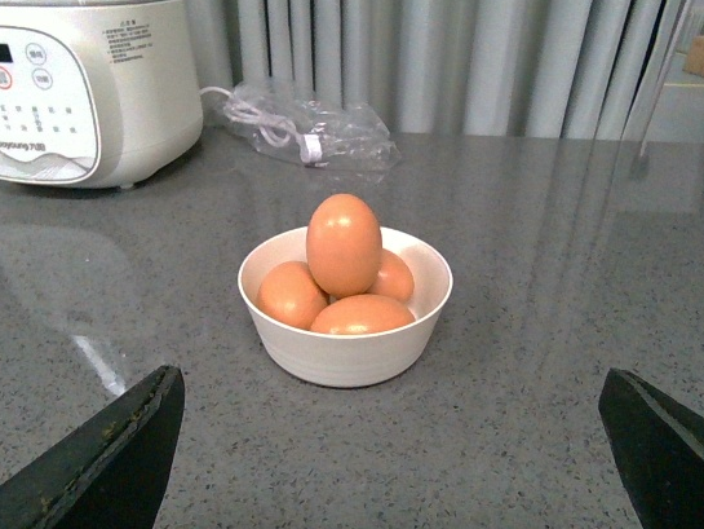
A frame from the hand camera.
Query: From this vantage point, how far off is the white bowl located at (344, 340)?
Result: Roughly 240 mm.
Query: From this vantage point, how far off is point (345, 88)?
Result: Roughly 688 mm.
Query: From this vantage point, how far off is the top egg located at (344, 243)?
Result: Roughly 269 mm.
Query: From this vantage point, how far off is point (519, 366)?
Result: Roughly 294 mm.
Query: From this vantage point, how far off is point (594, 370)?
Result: Roughly 292 mm.
